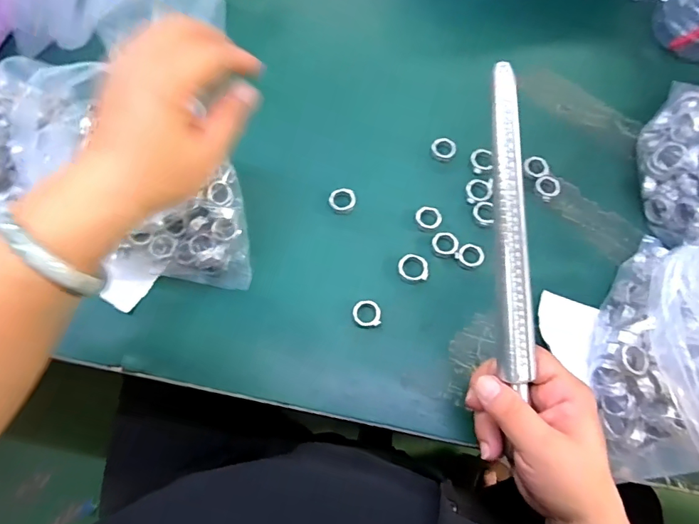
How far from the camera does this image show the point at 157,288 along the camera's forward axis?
0.369 meters

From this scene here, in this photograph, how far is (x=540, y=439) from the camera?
0.848 feet

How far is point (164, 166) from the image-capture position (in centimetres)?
25.0

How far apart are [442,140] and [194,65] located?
9.39 inches

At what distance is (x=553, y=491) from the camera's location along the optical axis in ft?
0.837

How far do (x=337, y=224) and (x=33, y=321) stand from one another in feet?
0.721

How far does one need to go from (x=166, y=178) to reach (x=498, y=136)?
18.4cm

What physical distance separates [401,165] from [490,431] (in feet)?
0.763

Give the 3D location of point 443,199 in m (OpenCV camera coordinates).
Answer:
(0.082, -0.054, 0.394)

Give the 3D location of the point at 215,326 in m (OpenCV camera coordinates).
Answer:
(-0.104, 0.051, 0.357)

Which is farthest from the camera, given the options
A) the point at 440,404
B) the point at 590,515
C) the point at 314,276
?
the point at 314,276

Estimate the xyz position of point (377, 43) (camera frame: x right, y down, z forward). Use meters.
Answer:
(0.029, -0.222, 0.468)

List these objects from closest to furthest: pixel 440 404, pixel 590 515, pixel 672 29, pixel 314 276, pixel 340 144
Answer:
1. pixel 590 515
2. pixel 440 404
3. pixel 314 276
4. pixel 340 144
5. pixel 672 29

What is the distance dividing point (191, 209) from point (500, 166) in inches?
9.78

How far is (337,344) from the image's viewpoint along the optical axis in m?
0.347

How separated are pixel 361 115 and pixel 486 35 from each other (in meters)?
0.181

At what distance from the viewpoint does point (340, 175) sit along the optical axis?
1.325 ft

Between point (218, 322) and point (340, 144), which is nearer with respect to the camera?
point (218, 322)

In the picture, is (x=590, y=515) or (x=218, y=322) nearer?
(x=590, y=515)

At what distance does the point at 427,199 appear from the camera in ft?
1.294

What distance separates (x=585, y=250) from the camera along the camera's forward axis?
382 mm

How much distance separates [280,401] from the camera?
1.100 feet

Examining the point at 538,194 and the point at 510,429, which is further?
the point at 538,194
